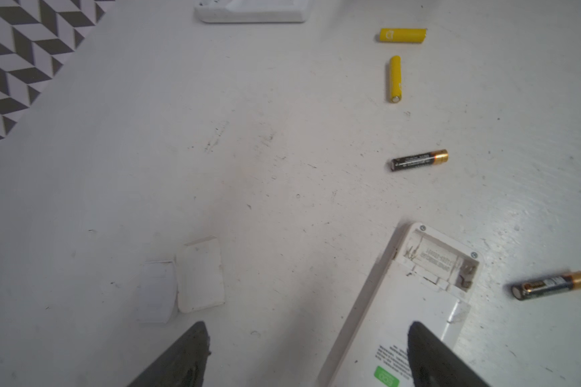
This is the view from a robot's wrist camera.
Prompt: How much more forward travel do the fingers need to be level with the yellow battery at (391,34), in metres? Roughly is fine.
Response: 0.21 metres

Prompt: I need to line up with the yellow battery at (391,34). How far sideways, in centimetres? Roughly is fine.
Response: Right 9 centimetres

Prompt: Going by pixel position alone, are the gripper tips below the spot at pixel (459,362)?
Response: No

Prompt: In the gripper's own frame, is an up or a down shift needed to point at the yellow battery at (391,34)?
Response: Up

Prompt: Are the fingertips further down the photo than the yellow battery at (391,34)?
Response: Yes

